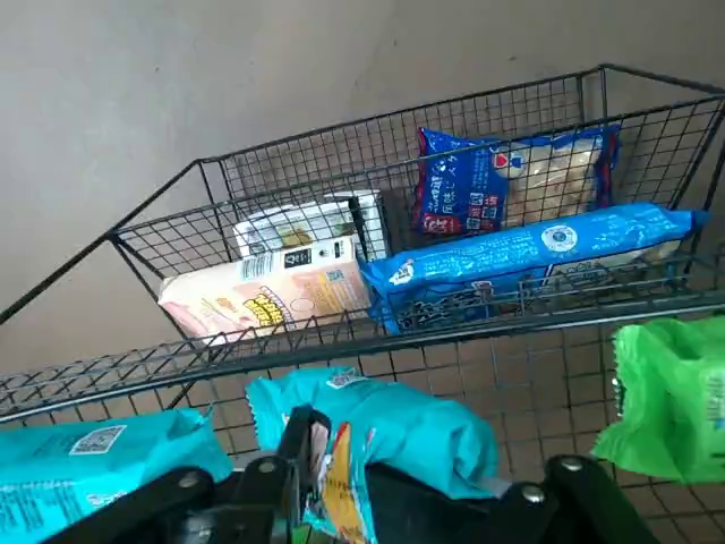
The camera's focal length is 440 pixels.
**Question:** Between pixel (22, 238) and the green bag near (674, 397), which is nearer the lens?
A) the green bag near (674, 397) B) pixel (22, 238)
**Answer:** A

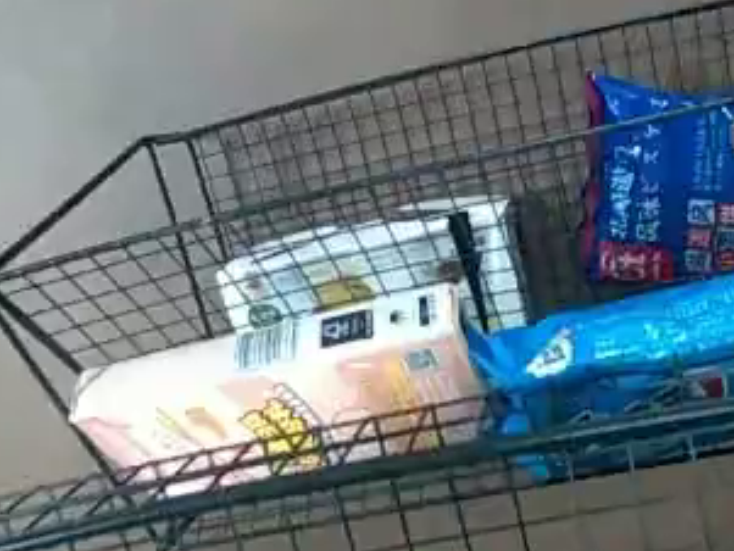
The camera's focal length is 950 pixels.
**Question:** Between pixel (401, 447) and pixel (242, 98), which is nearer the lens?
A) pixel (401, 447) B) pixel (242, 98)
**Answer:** A

